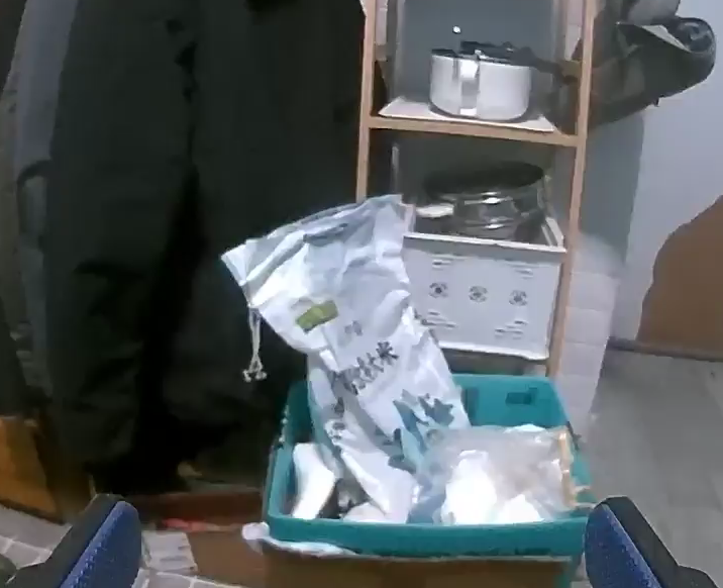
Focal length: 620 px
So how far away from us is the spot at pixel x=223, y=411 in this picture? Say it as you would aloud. seventy-eight centimetres
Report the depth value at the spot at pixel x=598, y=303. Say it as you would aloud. one hundred seventeen centimetres
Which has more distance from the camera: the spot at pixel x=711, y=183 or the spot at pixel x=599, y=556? the spot at pixel x=711, y=183
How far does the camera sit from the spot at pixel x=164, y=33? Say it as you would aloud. sixty-three centimetres
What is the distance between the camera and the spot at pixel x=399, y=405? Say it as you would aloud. sixty-nine centimetres
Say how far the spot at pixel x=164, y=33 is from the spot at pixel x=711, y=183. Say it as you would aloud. one hundred forty-three centimetres
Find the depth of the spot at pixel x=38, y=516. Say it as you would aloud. ninety-nine centimetres
